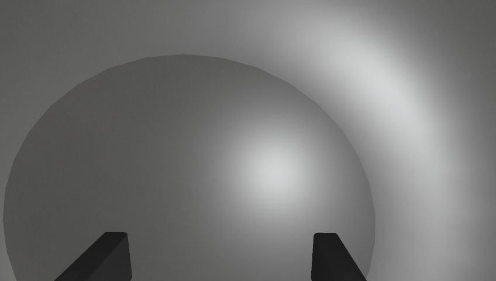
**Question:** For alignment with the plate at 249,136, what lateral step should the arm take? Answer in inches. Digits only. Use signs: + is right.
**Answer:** +0.4

